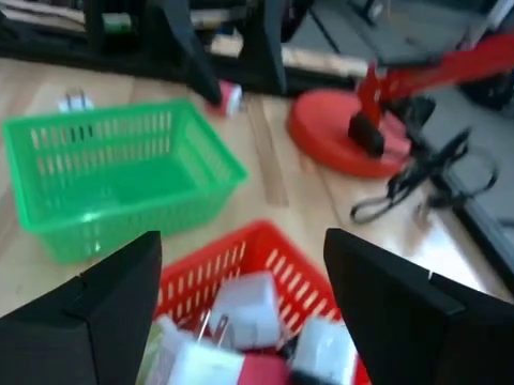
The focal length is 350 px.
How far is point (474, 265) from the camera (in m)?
0.319
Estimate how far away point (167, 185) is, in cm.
31.1
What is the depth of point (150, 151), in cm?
32.5
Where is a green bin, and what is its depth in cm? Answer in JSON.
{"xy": [126, 170], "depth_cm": 31.4}
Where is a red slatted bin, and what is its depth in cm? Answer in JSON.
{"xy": [255, 249], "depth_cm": 23.7}
